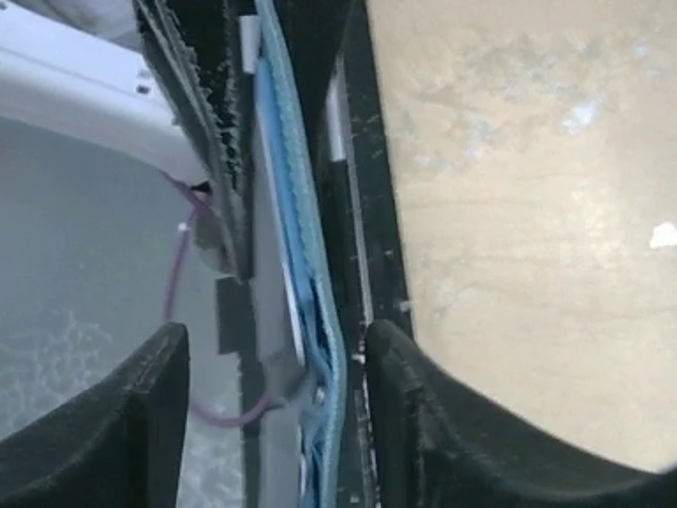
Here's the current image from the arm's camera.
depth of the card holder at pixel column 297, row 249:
13.0 cm
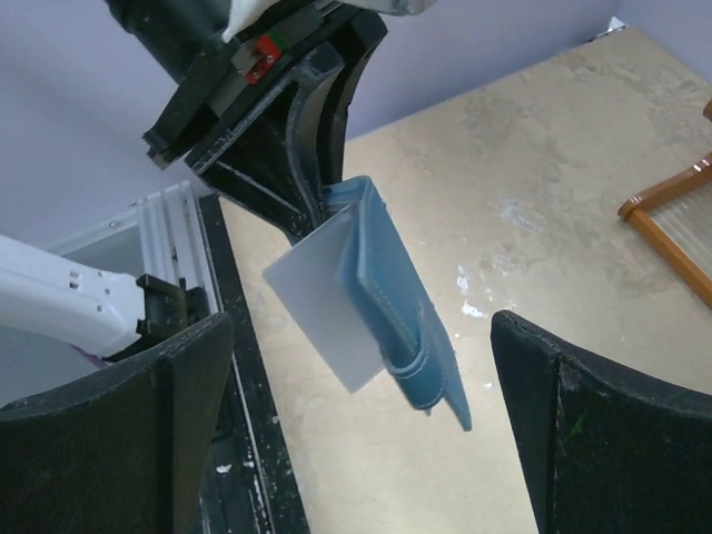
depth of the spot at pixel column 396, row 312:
16.3 cm
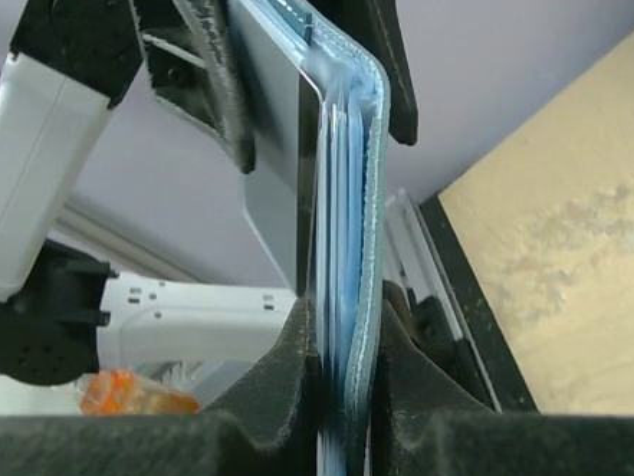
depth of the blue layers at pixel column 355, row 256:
9.4 cm
